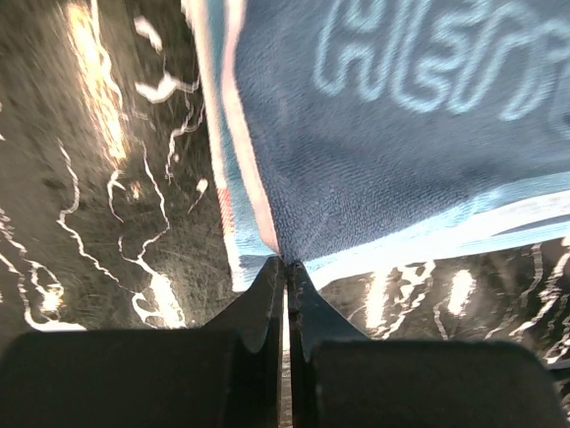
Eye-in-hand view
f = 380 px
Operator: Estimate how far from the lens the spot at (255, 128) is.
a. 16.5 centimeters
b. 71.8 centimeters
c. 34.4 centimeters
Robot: a.
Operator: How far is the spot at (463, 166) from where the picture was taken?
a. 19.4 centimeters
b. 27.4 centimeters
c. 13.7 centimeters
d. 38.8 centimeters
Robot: a.
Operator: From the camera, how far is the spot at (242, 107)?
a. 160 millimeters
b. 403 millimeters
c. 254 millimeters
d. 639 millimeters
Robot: a.
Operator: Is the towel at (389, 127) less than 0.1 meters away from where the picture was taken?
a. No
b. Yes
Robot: a.
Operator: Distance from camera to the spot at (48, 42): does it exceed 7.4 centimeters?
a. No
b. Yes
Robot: b.
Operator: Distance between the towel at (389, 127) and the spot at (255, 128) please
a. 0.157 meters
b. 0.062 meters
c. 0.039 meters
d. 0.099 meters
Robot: b.
